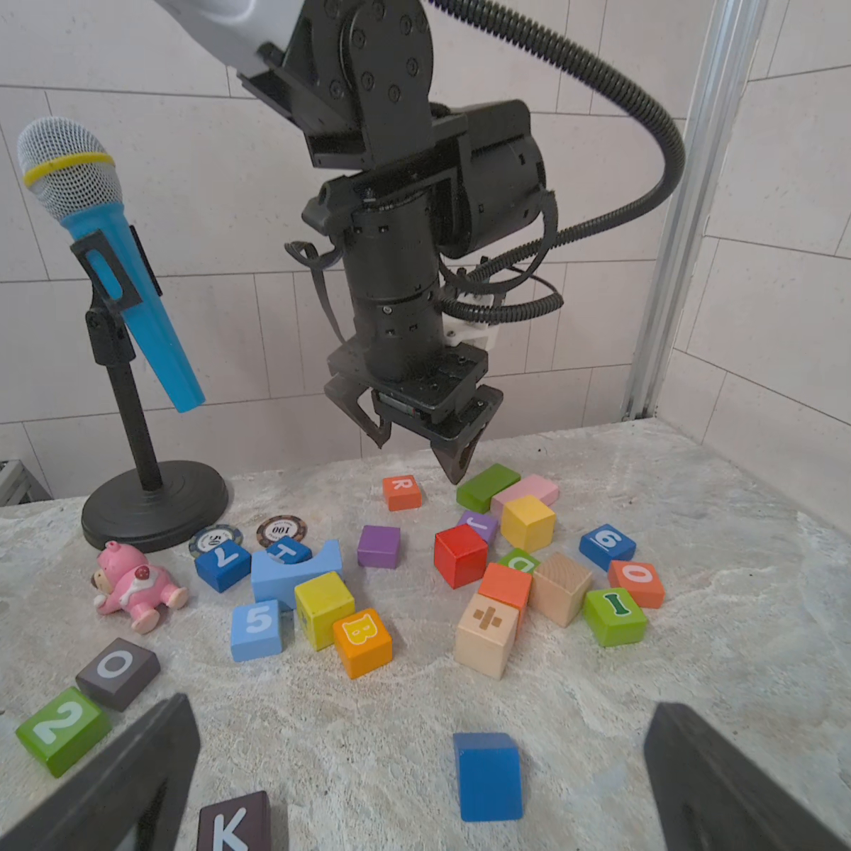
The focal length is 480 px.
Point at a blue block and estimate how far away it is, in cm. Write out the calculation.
Location: (484, 752)
Edges: (458, 779), (520, 773)
Size in the image = √((520 - 458)² + (779 - 773)²) = 62 px
Physical size ≈ 3.1 cm
Distance = focal length × physical size / size in the image = 480 × 3.1 / 62 = 24.0 cm
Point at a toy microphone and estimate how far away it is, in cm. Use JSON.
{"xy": [63, 157], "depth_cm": 29.3}
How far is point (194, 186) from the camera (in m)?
0.442
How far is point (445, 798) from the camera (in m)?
0.243
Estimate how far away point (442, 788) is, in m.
0.246
